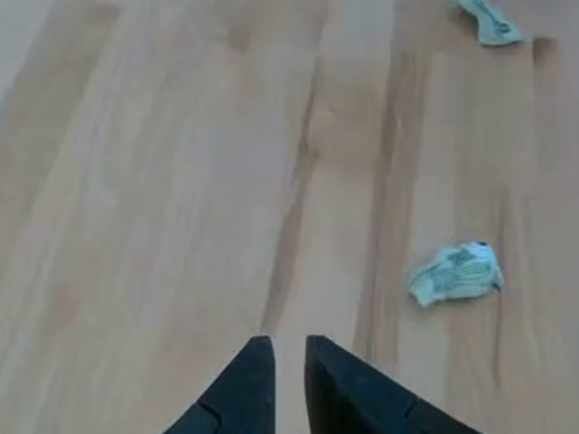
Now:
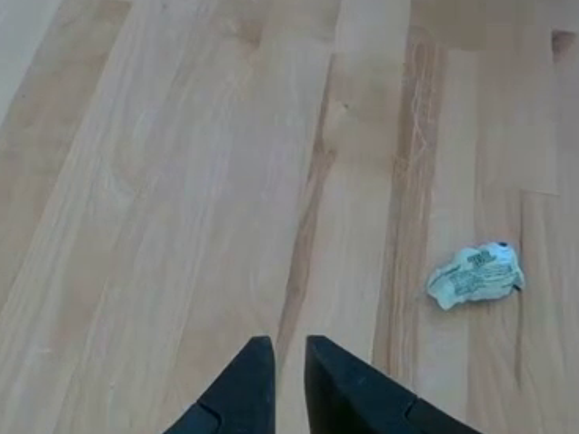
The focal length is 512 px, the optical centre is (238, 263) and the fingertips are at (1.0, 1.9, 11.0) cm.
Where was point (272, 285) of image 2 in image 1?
[256, 282]
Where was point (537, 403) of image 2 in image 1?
[515, 399]
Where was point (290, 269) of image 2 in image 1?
[273, 266]
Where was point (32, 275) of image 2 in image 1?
[20, 272]
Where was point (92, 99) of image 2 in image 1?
[81, 101]
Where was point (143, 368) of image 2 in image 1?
[129, 363]
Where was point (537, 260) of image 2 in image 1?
[516, 259]
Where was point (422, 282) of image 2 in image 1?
[403, 279]
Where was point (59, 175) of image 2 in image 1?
[48, 174]
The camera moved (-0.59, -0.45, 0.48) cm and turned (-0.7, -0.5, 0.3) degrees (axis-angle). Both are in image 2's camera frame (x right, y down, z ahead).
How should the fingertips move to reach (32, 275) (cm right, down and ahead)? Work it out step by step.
Match in image 1: (20, 272)
Lens distortion: small
With the camera's turn undone = (20, 272) rotated by (0.7, 0.5, -0.3) degrees = (25, 267)
Parallax in y = 267 - 275 = -8 px, too small to triangulate
Estimated depth ≈ 26.7 cm
Right of the camera = (x - centre x) * depth / focal length = (32 - 238) * 26.7 / 512 = -10.7 cm
Down from the camera = (y - centre y) * depth / focal length = (275 - 263) * 26.7 / 512 = 0.6 cm
From the fingertips = (right, down, depth) - fingertips = (-10.7, 0.6, 26.7) - (1.0, 1.9, 11.0) = (-11.7, -1.3, 15.7) cm
If I closed now, would that point be between the fingertips? no
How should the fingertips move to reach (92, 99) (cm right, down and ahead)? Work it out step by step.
Match in image 1: (81, 101)
Lens distortion: small
With the camera's turn undone = (81, 101) rotated by (0.7, 0.5, -0.3) degrees = (84, 95)
Parallax in x = 84 - 92 = -8 px, too small to triangulate
Estimated depth ≈ 31.4 cm
Right of the camera = (x - centre x) * depth / focal length = (92 - 238) * 31.4 / 512 = -9.0 cm
Down from the camera = (y - centre y) * depth / focal length = (99 - 263) * 31.4 / 512 = -10.1 cm
From the fingertips = (right, down, depth) - fingertips = (-9.0, -10.1, 31.4) - (1.0, 1.9, 11.0) = (-10.0, -12.0, 20.4) cm
If I closed now, would that point be between the fingertips? no
